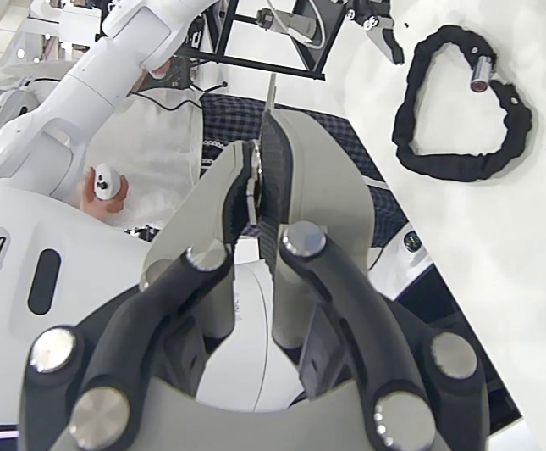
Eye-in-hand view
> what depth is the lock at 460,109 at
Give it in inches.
The camera is 19.8 inches from the lock at 460,109.
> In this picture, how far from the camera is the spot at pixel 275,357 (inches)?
The depth is 20.8 inches.
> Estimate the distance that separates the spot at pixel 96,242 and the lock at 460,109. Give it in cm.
roughly 47.5 centimetres
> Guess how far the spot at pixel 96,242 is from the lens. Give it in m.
Somewhere near 0.469 metres.
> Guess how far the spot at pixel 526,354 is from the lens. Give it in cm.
About 44.4 centimetres from the camera.
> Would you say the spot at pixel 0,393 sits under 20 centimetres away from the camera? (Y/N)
N
